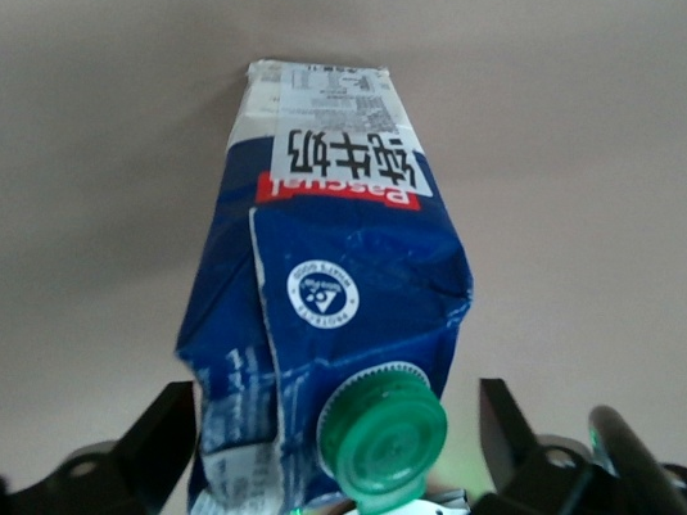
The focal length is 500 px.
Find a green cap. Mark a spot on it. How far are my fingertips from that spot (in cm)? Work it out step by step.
Where the fingertips would meet: at (337, 389), depth ≈ 16.4 cm
Green cap: at (383, 430), depth ≈ 11.4 cm
Ahead = object depth − fingertip depth = 11.4 − 16.4 = -5.0 cm
Right of the fingertips ≈ 1.4 cm
Down from the fingertips ≈ -0.9 cm
Total distance = √(ahead² + right² + down²) = √((-5.0)² + 1.4² + (-0.9)²) = 5.3 cm
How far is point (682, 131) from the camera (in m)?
0.328
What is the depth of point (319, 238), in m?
0.128
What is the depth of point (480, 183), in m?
0.325
